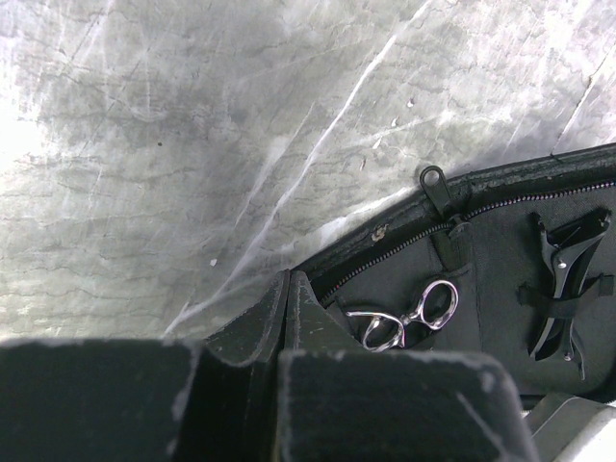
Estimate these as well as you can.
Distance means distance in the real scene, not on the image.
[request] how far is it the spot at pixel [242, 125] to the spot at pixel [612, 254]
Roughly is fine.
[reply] 23 centimetres
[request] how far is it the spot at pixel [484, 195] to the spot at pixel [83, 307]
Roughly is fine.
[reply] 17 centimetres
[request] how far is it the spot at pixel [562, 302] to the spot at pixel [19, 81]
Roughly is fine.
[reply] 26 centimetres
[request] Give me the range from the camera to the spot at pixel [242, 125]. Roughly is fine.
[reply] 12 centimetres
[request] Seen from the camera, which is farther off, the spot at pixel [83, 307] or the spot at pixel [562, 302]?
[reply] The spot at pixel [562, 302]
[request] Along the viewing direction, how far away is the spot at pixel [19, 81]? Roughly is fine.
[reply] 9 centimetres
